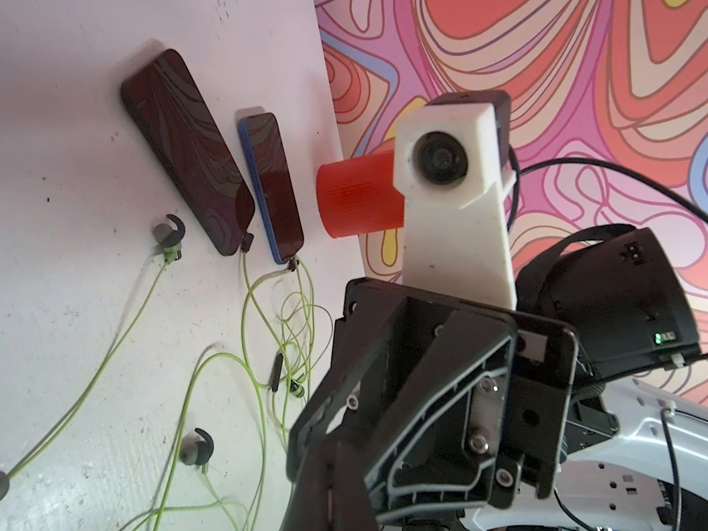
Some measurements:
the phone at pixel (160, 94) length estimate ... 143 mm
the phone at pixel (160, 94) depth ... 278 mm
